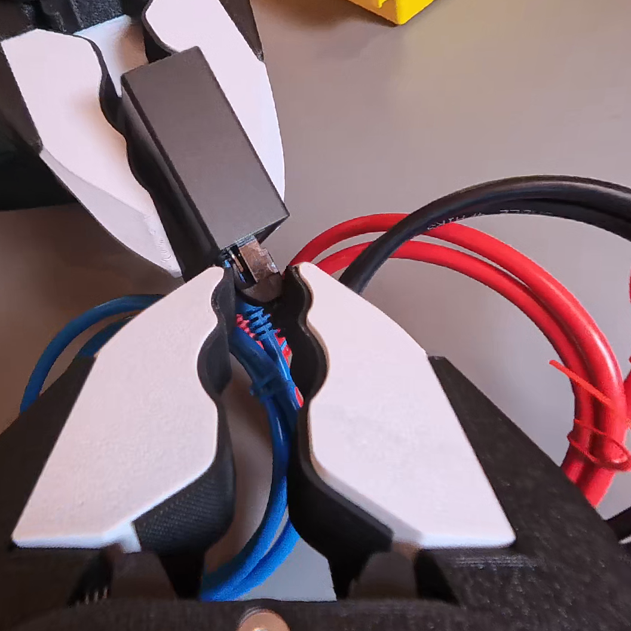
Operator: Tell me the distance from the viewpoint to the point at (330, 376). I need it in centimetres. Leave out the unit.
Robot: 9.1
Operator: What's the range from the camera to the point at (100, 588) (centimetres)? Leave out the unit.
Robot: 6.0
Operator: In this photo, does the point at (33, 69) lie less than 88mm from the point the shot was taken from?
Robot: no
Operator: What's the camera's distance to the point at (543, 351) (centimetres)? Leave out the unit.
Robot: 20.5
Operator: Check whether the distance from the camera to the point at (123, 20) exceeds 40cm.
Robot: no
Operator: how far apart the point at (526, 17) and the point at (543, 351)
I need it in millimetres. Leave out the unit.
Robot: 206
